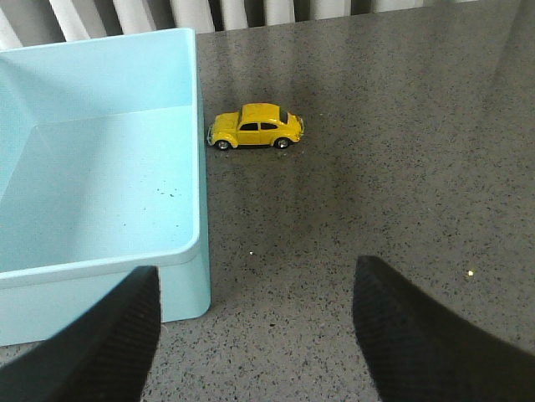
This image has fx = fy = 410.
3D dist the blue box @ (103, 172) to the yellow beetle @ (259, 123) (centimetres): 18
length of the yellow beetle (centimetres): 11
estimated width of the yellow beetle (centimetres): 5
